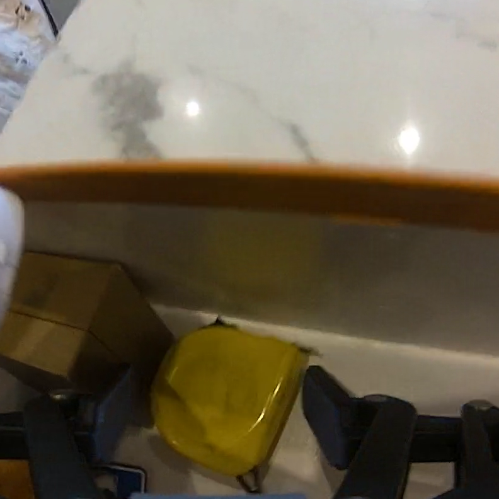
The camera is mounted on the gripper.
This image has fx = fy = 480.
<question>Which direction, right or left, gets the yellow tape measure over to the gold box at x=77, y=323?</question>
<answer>Left</answer>
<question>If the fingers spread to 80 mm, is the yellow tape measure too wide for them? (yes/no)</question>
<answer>No</answer>
